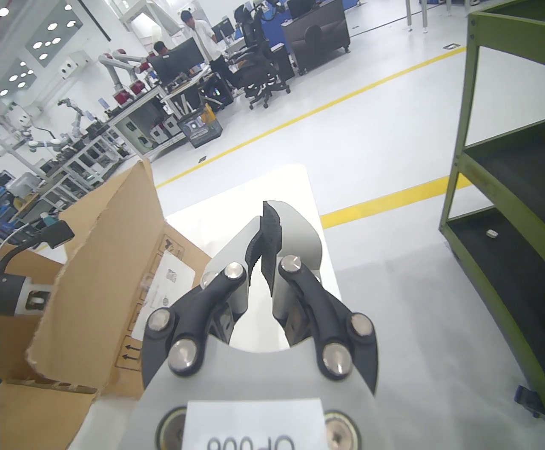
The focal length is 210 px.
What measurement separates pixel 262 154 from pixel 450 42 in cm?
219.8

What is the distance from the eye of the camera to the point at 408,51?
6.427ft

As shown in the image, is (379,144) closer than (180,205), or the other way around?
(379,144)

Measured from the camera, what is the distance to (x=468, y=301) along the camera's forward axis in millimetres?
644

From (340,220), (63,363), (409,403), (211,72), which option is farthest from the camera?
(211,72)

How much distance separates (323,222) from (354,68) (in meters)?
2.19

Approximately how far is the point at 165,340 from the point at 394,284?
95.1 centimetres

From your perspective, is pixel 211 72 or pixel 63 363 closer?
pixel 63 363

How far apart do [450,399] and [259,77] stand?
3.14 m

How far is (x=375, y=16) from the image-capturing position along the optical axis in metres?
3.02

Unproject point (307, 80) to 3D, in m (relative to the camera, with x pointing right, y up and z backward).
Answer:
(0.581, 1.839, -2.612)

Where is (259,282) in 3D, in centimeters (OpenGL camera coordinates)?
(-0.9, -11.5, -37.5)

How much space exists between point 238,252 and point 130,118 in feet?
12.63

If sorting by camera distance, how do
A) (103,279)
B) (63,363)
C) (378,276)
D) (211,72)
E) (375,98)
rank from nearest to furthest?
(63,363), (103,279), (378,276), (375,98), (211,72)

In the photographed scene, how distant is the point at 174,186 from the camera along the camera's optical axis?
2.51m

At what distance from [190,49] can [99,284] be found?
12.131 ft

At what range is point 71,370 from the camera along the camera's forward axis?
0.16 meters

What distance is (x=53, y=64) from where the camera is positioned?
385.8cm

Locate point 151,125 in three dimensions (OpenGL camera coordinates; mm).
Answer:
(-1772, 1499, -3166)

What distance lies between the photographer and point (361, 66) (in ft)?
7.18

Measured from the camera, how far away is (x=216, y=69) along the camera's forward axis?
3.10 m

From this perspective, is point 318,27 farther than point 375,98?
Yes

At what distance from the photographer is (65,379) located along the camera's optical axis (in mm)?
152
